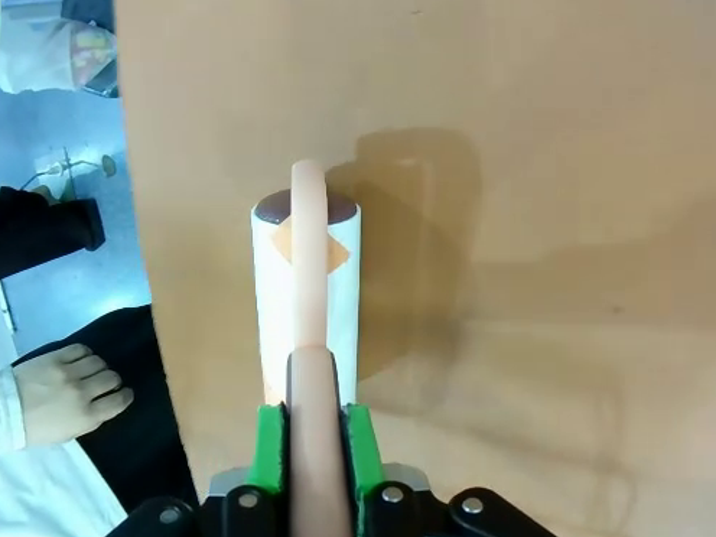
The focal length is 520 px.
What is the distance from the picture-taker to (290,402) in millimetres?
144

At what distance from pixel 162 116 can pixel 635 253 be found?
0.834ft

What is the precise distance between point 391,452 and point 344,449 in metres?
0.164

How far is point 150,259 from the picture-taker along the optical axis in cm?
34.2

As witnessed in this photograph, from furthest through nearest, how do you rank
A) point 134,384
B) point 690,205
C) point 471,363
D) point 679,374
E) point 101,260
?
point 101,260
point 134,384
point 471,363
point 679,374
point 690,205

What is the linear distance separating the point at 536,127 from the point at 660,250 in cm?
6.3

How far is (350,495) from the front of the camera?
11.9cm

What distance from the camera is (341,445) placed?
132 millimetres

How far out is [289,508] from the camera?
0.114 m

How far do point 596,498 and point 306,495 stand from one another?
0.174m

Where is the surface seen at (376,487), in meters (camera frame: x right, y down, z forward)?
(0.004, 0.048, 0.109)

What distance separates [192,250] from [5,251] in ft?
4.308

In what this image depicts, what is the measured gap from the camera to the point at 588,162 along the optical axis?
0.170 m

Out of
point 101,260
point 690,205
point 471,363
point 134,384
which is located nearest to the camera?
point 690,205

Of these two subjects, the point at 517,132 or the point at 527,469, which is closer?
the point at 517,132

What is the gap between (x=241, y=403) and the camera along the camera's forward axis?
1.135ft

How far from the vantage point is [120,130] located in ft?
4.243

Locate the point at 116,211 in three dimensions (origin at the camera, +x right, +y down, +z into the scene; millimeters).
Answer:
(-700, -168, 1405)

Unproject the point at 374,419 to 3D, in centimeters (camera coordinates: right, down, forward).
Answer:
(0.9, 8.3, 28.0)

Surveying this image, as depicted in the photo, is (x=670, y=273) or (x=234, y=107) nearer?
(x=670, y=273)

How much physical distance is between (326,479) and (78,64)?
0.869 m

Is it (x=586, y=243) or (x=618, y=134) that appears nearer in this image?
(x=618, y=134)

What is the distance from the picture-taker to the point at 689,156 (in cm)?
14.9
